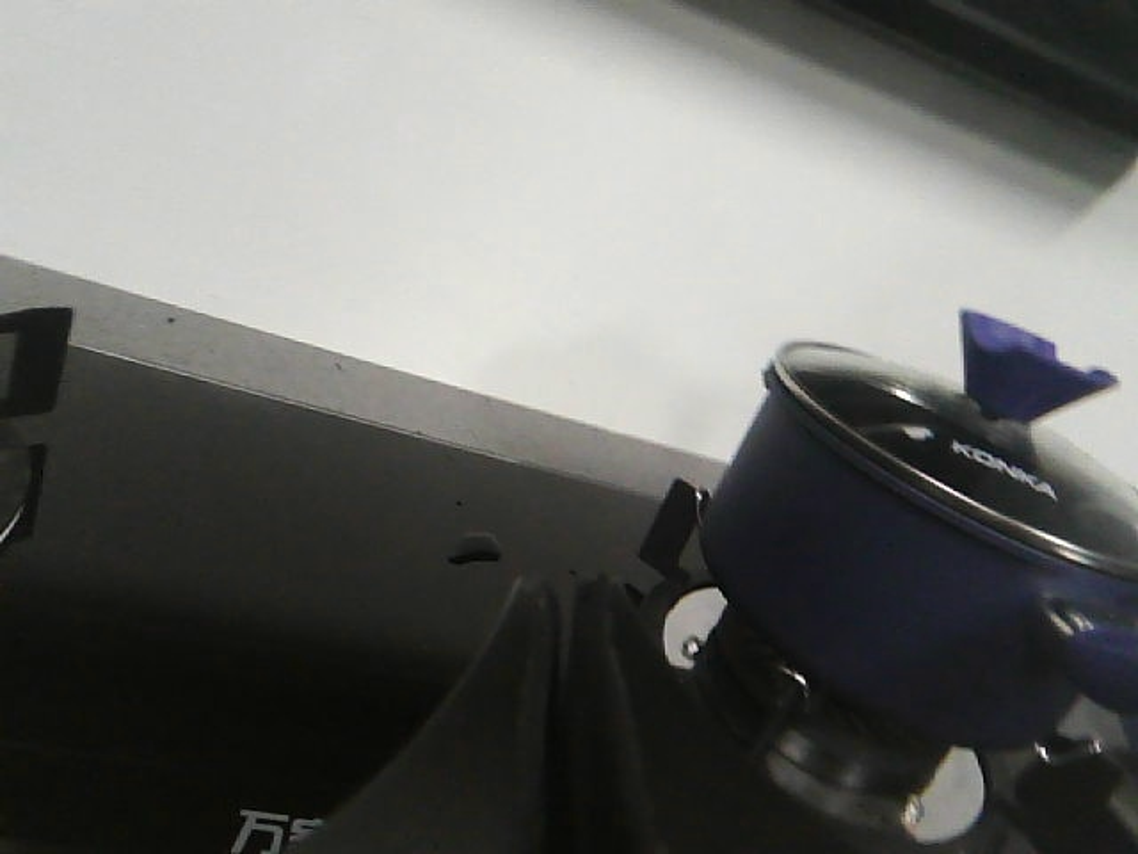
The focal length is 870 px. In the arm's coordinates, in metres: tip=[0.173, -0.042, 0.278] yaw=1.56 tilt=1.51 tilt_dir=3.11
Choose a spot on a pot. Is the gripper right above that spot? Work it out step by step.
Pot: at (934, 559)
Where the gripper would land: below the image
Error right in the image ≈ 0.142 m
Error up in the image ≈ 0.141 m
Image right, in the arm's axes = (cos(yaw), sin(yaw)) = (cos(1.56), sin(1.56)) = (0.011, 1.000)
Image up, in the arm's axes = (-sin(yaw), cos(yaw)) = (-1.000, 0.011)
Move = error right × image right + error up × image up = 0.142 × (0.011, 1.000) + 0.141 × (-1.000, 0.011) = (-0.139, 0.144) m
Target = tip + move = (0.173, -0.042) + (-0.139, 0.144) = (0.034, 0.102) m
Length of the move = √((-0.139)² + 0.144²) = 0.200 m
Lined up (within 0.02 m)? 0.200 ≥ 0.02, so no
